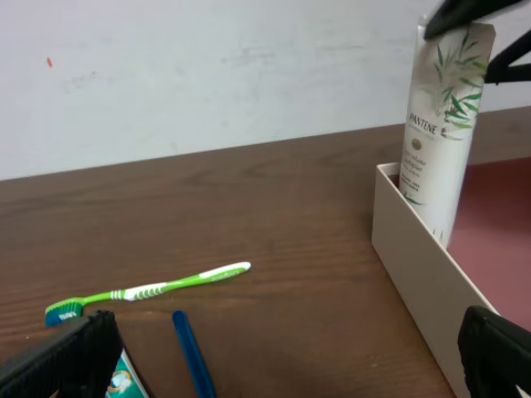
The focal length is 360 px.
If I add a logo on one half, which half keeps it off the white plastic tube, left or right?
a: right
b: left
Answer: b
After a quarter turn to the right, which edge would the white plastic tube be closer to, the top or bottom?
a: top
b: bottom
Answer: b
